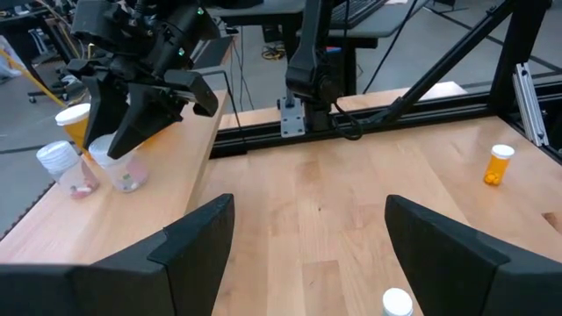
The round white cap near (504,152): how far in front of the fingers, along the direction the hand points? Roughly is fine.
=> about 11 inches
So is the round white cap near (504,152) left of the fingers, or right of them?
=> right
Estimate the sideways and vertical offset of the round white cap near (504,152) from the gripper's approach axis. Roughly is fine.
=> 12 inches right; 3 inches down
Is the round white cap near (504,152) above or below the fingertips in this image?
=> above
